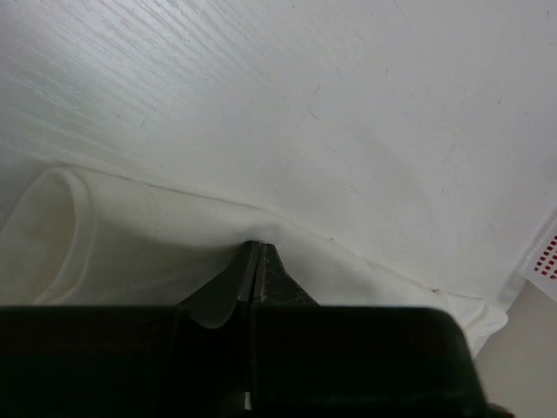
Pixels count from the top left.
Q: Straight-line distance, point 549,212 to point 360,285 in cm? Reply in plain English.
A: Close to 48.4 centimeters.
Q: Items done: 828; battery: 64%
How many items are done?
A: 828 items are done.
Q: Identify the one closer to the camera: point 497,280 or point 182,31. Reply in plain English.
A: Point 182,31 is the nearer one.
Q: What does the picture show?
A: A dark gripper is over a piece of white fabric lying on a pale surface, with a white item with red dots at the right edge.
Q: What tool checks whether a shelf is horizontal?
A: A spirit level
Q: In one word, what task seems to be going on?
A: Folding
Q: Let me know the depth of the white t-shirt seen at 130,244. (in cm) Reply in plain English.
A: Looks like 11.4 centimeters.
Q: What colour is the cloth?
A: White
